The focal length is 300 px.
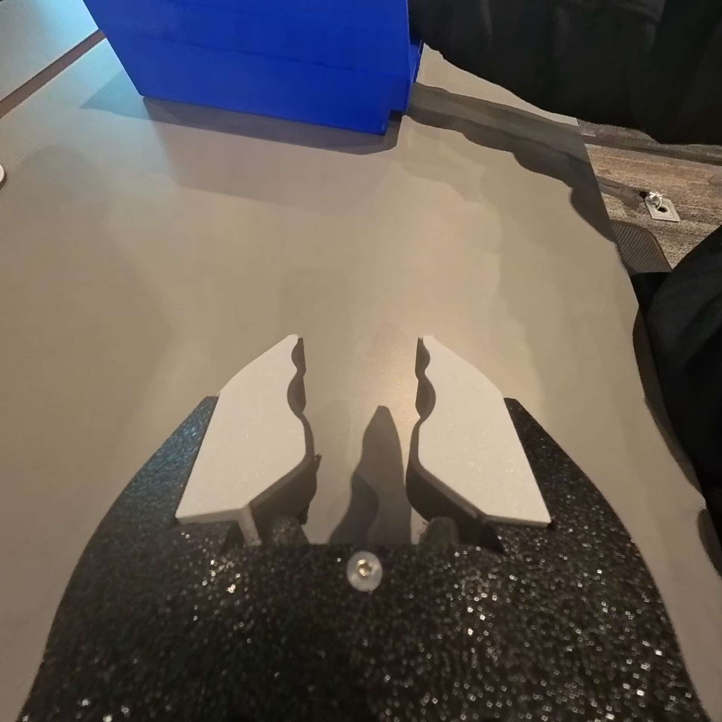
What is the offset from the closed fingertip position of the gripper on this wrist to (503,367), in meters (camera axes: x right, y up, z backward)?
(0.093, -0.013, -0.056)

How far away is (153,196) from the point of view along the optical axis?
0.26 m

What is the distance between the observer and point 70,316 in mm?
199

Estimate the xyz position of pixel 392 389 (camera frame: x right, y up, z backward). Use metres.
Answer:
(0.019, -0.018, -0.188)

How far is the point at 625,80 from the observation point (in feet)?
0.79

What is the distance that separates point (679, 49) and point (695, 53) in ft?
0.04

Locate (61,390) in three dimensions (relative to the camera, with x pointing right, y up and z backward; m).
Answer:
(-0.175, -0.017, -0.177)

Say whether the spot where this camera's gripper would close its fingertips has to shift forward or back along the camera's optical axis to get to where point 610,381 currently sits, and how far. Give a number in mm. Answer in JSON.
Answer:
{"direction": "forward", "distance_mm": 55}

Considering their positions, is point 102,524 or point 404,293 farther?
point 404,293

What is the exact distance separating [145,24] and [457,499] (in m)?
0.43

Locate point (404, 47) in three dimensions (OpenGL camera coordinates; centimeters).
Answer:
(3.5, 25.4, -24.6)

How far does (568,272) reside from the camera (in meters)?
0.24

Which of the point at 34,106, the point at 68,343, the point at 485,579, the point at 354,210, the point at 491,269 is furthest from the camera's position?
the point at 34,106

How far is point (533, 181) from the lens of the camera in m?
0.29

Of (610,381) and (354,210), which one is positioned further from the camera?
(354,210)

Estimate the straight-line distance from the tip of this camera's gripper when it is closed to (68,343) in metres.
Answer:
0.19

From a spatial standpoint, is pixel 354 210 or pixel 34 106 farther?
pixel 34 106

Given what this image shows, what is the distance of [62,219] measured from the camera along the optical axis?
0.780 ft

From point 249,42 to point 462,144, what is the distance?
215 millimetres

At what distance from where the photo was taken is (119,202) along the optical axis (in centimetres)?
25.0

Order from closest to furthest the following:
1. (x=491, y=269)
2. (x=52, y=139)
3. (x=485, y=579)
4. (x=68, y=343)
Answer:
(x=485, y=579), (x=68, y=343), (x=491, y=269), (x=52, y=139)

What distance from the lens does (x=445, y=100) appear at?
355 millimetres

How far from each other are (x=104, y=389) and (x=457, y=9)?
399mm

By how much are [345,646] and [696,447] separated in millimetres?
233

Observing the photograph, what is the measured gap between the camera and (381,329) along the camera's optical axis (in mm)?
208

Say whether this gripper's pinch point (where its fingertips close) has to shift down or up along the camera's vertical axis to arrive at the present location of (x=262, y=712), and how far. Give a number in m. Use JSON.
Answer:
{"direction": "down", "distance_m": 0.052}

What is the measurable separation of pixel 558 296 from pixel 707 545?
164 millimetres
